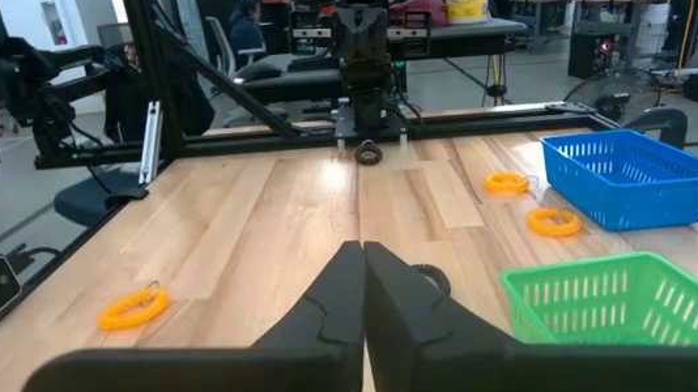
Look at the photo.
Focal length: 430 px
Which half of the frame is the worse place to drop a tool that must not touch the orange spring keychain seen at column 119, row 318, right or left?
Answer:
left
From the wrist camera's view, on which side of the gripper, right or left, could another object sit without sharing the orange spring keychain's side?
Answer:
right
